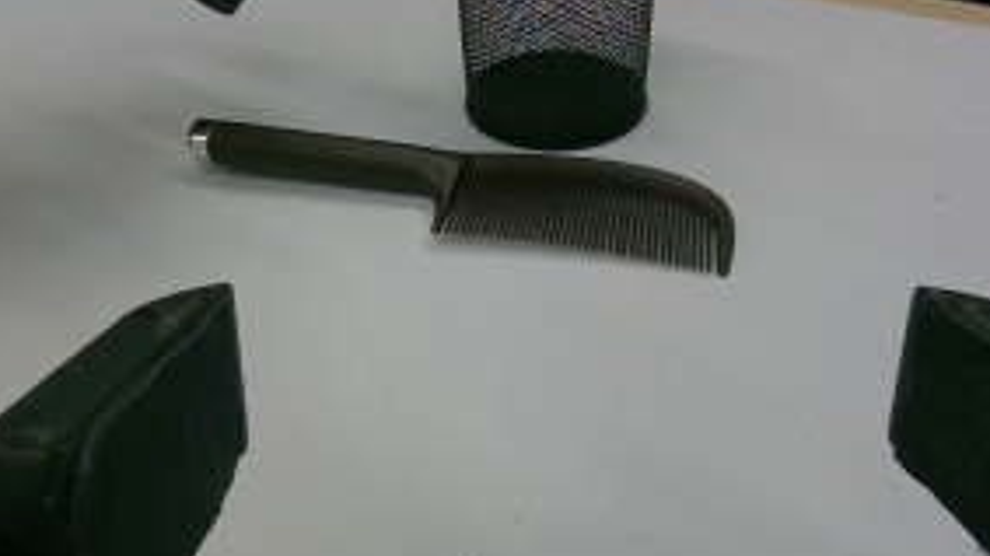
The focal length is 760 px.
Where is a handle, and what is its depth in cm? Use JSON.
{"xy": [267, 152], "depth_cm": 30.1}
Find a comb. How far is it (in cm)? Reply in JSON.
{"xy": [554, 201], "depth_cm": 28.5}
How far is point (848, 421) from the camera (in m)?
0.21
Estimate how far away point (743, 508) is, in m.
0.19
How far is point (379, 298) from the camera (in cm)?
25.8
